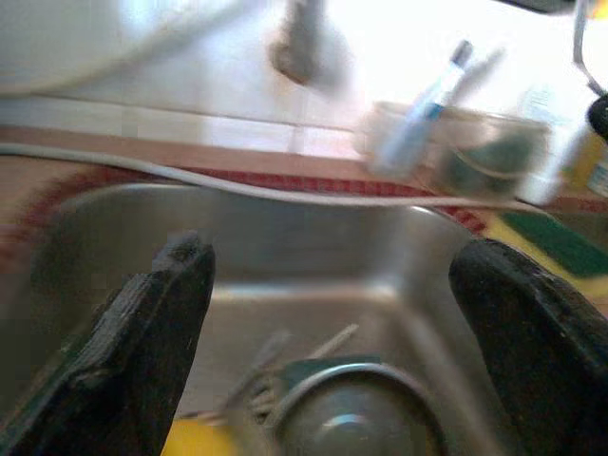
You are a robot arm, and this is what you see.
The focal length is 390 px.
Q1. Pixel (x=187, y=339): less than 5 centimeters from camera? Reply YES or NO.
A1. NO.

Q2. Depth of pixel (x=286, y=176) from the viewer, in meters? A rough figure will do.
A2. 0.41 meters.

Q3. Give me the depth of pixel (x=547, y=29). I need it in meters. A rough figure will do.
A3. 0.46 meters.

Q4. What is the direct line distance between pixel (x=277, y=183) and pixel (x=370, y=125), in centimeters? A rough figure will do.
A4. 13 centimeters.

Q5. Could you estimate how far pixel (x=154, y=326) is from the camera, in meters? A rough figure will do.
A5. 0.07 meters.

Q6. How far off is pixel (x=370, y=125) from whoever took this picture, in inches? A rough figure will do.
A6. 17 inches.

